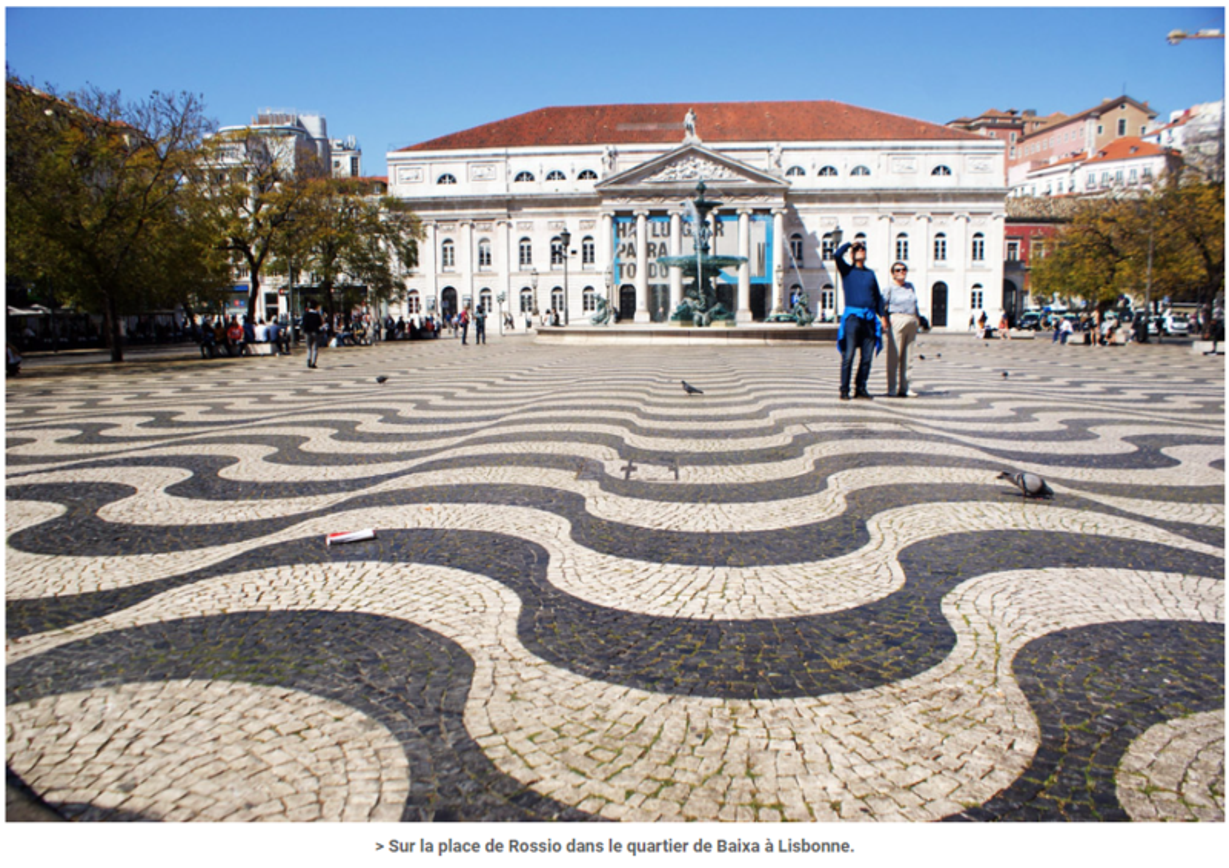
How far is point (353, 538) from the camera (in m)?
4.029
